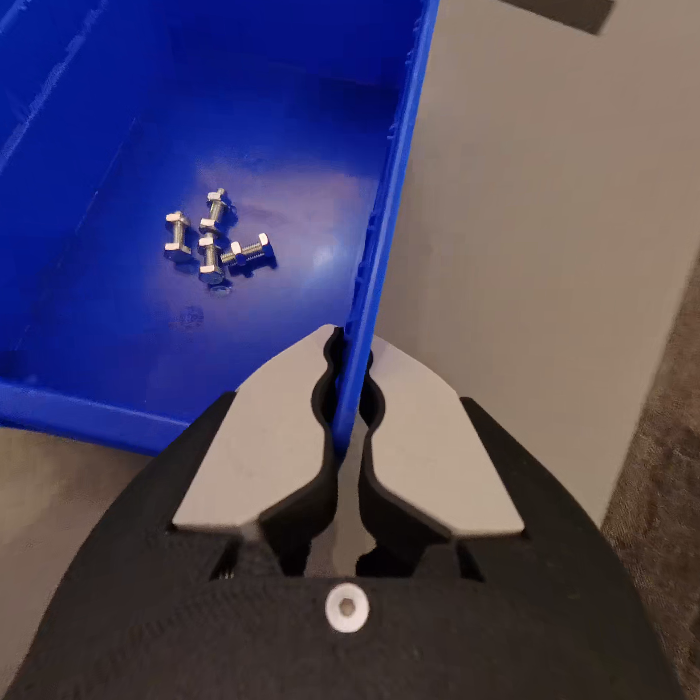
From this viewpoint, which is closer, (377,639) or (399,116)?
(377,639)

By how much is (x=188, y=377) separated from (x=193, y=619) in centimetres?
16.7

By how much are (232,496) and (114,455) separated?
0.159 m

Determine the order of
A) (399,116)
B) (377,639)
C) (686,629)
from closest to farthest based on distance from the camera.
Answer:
1. (377,639)
2. (399,116)
3. (686,629)

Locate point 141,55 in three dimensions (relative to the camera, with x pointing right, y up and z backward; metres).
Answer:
(-0.142, 0.200, -0.247)

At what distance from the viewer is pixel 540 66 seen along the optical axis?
0.914ft

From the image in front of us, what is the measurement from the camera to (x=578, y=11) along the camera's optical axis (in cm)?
29.8

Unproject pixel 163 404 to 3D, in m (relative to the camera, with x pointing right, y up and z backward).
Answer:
(-0.102, -0.030, -0.193)

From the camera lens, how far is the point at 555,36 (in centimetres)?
28.8

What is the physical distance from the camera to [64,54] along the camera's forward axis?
0.670ft

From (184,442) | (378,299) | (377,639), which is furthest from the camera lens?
(378,299)

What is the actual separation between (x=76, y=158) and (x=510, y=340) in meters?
0.283

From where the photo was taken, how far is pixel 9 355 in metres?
0.197

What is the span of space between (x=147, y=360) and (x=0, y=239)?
0.094m

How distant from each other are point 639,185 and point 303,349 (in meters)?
0.268

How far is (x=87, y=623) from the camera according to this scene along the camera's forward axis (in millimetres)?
51

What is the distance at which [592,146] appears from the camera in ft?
0.832

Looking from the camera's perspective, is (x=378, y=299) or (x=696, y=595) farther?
(x=696, y=595)

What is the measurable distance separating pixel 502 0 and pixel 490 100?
113mm

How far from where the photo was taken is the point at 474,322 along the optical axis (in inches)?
8.36

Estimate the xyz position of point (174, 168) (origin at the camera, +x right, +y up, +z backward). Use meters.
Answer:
(-0.118, 0.121, -0.242)

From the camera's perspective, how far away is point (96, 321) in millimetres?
208
